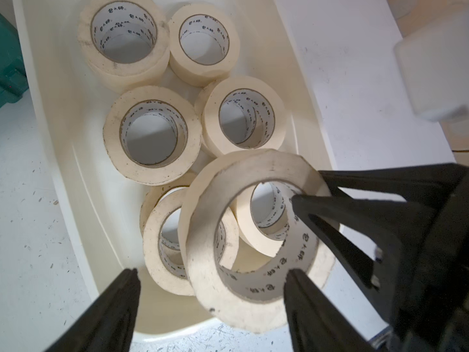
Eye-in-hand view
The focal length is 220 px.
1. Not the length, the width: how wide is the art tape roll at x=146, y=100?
About 4.5 inches, judging by the image.
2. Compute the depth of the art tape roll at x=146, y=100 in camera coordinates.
The art tape roll at x=146, y=100 sits about 10.5 inches away.
